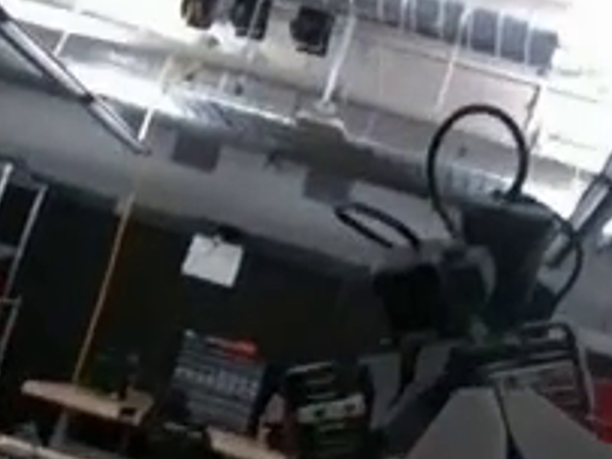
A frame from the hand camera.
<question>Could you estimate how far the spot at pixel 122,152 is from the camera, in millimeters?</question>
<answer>5415 millimeters</answer>
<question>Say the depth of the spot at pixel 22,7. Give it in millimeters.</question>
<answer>5003 millimeters</answer>
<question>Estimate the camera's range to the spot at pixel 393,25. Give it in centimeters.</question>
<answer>431.2 centimeters</answer>
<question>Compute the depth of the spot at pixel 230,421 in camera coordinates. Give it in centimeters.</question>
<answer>484.2 centimeters</answer>
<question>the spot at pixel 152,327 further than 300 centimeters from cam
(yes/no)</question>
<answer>yes</answer>
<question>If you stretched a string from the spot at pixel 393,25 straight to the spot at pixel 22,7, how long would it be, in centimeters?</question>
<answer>190.4 centimeters</answer>
